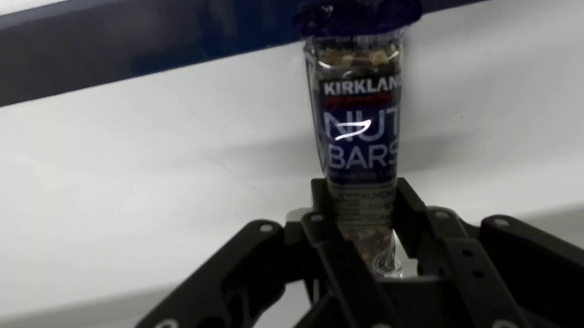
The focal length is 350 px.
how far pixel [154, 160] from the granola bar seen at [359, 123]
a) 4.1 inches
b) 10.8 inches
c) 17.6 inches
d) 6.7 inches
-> a)
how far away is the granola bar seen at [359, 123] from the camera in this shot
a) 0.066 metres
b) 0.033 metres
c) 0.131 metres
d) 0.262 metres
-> c)
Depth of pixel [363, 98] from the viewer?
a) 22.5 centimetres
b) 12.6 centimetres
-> b)
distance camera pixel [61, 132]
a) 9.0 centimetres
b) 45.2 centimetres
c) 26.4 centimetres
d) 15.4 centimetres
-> d)
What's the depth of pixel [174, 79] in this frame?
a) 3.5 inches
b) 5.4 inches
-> b)
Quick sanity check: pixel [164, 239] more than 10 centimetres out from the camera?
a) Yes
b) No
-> a)
